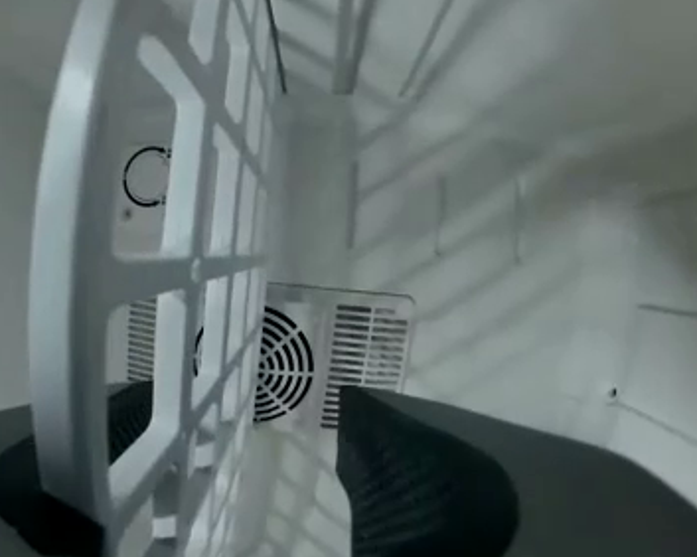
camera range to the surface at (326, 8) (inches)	3.9
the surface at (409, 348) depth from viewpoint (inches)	8.1
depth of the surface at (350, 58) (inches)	5.3
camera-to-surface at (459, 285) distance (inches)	8.2
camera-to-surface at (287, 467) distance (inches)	7.6
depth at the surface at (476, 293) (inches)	8.3
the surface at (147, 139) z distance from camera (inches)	6.5
